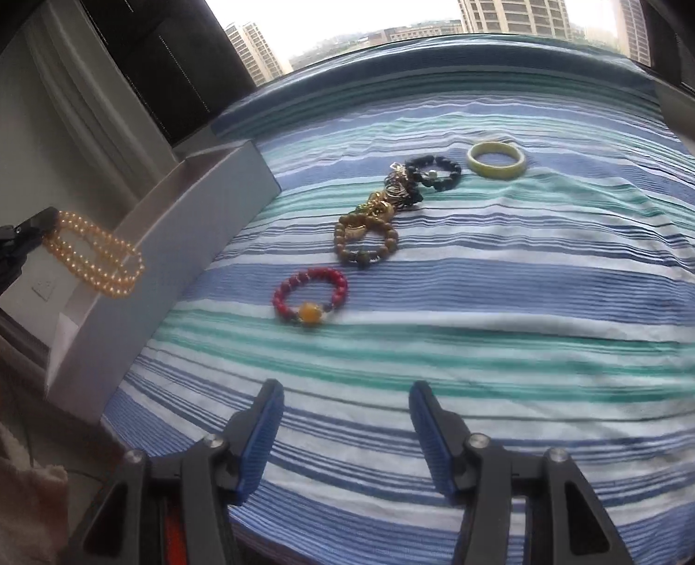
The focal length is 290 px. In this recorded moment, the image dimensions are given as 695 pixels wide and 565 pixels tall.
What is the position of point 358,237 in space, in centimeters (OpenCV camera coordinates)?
(1.1, -4.5, 28.8)

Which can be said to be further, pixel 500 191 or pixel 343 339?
pixel 500 191

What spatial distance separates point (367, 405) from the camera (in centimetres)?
18.1

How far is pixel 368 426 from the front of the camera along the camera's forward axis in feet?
0.562

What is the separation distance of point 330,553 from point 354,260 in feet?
0.789

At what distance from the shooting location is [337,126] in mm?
543

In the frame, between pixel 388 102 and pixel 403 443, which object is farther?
pixel 388 102

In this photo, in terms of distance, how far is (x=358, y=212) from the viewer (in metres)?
0.306

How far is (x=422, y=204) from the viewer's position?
0.956ft

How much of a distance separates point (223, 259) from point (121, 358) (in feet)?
0.692

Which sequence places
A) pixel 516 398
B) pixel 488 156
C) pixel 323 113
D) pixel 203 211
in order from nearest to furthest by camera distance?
1. pixel 516 398
2. pixel 488 156
3. pixel 203 211
4. pixel 323 113

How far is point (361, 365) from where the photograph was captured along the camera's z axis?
0.663 feet

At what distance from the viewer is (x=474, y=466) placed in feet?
0.206

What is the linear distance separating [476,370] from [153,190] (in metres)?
0.653

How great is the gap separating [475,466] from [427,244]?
21.3cm

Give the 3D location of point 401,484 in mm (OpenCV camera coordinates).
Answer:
(33, 121, 139)

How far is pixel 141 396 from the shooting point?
0.263 metres

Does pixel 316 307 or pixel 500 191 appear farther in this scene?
pixel 500 191

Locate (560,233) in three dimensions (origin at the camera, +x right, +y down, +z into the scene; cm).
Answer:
(19.4, -5.0, 20.6)

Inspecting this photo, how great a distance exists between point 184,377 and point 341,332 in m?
0.183

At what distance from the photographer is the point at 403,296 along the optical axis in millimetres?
228

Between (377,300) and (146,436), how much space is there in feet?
0.949

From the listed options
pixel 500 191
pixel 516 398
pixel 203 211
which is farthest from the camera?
pixel 203 211
